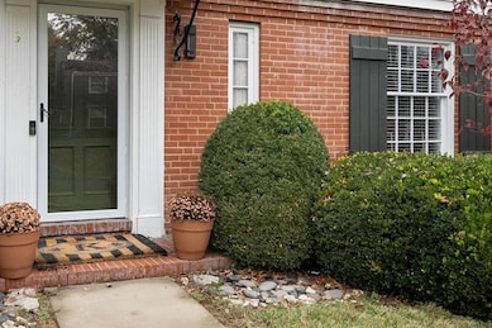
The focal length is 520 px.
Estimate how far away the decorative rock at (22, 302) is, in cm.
376.7
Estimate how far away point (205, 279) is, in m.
4.418
